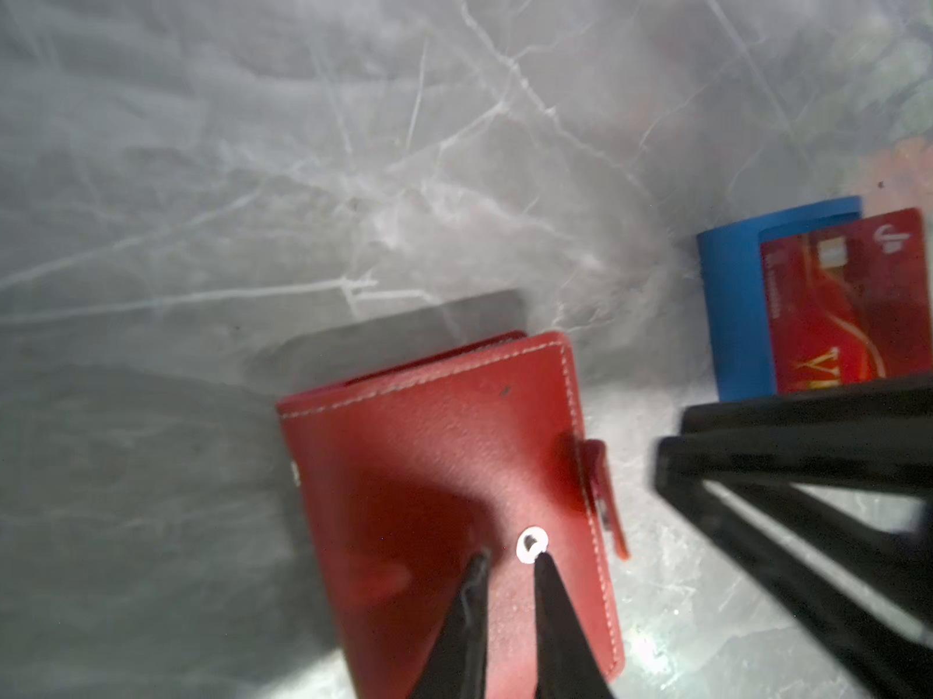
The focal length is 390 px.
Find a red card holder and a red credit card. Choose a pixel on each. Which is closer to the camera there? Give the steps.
Red card holder: pixel (437, 449), depth ≈ 9.6 cm
Red credit card: pixel (845, 275), depth ≈ 15.9 cm
Compare the depths: 9.6 < 15.9
Answer: red card holder
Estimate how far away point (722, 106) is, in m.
0.191
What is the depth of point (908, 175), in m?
0.317
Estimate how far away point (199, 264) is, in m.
0.089
